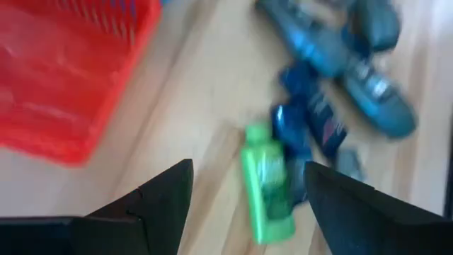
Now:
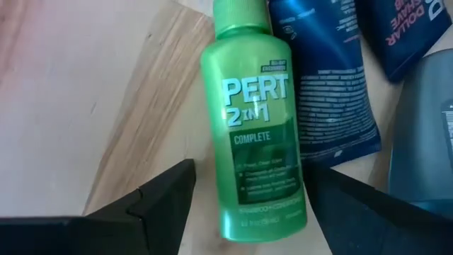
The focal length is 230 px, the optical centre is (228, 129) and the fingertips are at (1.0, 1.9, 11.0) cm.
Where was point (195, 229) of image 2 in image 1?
[233, 238]
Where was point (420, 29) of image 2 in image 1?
[334, 138]
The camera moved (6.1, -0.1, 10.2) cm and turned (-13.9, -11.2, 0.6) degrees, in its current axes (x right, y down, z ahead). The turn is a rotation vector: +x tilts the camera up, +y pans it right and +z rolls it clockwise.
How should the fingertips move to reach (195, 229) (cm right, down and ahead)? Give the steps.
In image 1: (233, 238)
Lens distortion: small
Corrected for the turn = (233, 238) rotated by (13.9, 11.2, -0.6) degrees = (278, 177)
Disparity in x = 278 - 195 = 83 px
Pixels from centre = 278 - 228 = 50 px
Depth = (focal length · move right - pixels from centre · move ahead) / disparity = (230 · 6.1 - 50 · 10.2) / 83 = (1403 - 510) / 83 = 893 / 83 = 10.8 cm
Right of the camera = (x - centre x) · depth / focal length = (195 - 228) · 10.8 / 230 = -1.5 cm
Down from the camera = (y - centre y) · depth / focal length = (229 - 129) · 10.8 / 230 = 4.7 cm
Offset = (right, down, depth) - fingertips = (-1.5, 4.7, 10.8) - (1.0, 1.9, 11.0) = (-2.5, 2.8, -0.2) cm
Between the fingers? no
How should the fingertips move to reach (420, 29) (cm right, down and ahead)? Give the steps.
In image 1: (334, 138)
Lens distortion: small
Corrected for the turn = (334, 138) rotated by (13.9, 11.2, -0.6) degrees = (398, 77)
Disparity in y = 77 - 29 = 48 px
Pixels from centre = 77 - 129 = -52 px
Depth = (focal length · move down - pixels from centre · move ahead) / disparity = (230 · (-0.1) - (-52) · 10.2) / 48 = (-23 - (-530.4)) / 48 = 507.4 / 48 = 10.6 cm
Right of the camera ≈ 9.0 cm
Down from the camera ≈ -4.7 cm
Offset = (right, down, depth) - fingertips = (9.0, -4.7, 10.6) - (1.0, 1.9, 11.0) = (8.0, -6.6, -0.4) cm
Between the fingers? no
